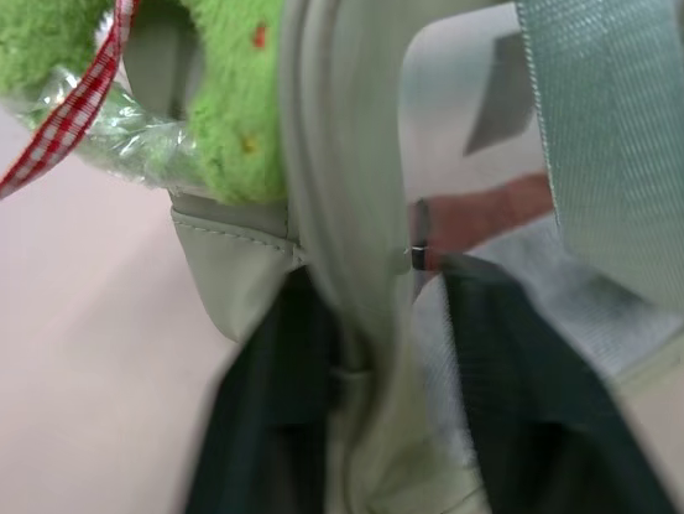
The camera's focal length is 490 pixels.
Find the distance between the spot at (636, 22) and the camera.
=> 7.8 cm
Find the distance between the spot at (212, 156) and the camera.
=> 8.1 cm
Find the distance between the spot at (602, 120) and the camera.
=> 8.3 cm
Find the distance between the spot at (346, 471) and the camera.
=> 8.9 cm
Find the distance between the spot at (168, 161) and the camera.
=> 8.9 cm
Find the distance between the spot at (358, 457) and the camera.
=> 8.8 cm
